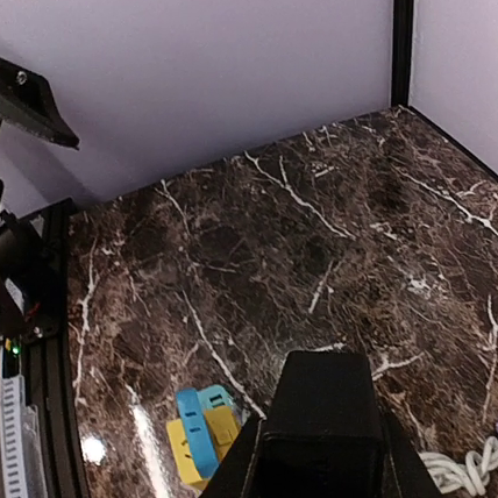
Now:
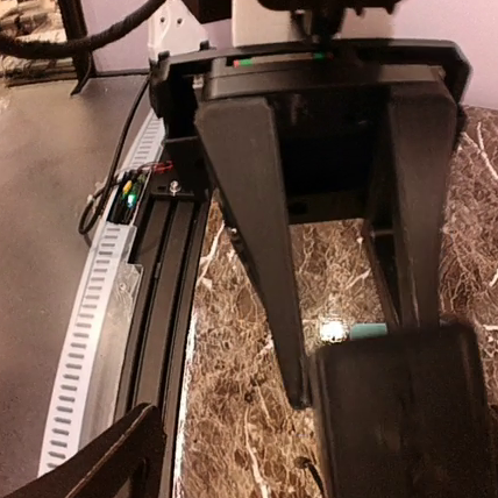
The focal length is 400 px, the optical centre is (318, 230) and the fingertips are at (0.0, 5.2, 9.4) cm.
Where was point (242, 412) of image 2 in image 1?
[134, 492]
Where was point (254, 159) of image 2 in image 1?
out of view
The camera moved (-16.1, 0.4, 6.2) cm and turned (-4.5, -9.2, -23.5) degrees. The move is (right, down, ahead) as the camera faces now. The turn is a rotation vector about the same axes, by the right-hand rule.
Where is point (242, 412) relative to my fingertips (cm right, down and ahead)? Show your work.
In image 1: (134, 492)
Lens distortion: too large to triangulate
Estimated depth ≈ 31.5 cm
Right of the camera ≈ -6.5 cm
Down from the camera ≈ 15.6 cm
Offset = (right, down, depth) - fingertips = (-6.5, 15.6, 31.5) - (0.0, 5.2, 9.4) = (-6.5, 10.4, 22.1) cm
Between the fingers? no
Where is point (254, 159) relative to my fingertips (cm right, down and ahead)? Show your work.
In image 1: out of view, so can't triangulate
Estimated depth ≈ 9.6 cm
Right of the camera = (x - centre x) * depth / focal length = (254 - 318) * 9.6 / 400 = -1.5 cm
Down from the camera = (y - centre y) * depth / focal length = (159 - 230) * 9.6 / 400 = -1.7 cm
Offset = (right, down, depth) - fingertips = (-1.5, -1.7, 9.6) - (0.0, 5.2, 9.4) = (-1.5, -6.9, 0.2) cm
Between the fingers? no
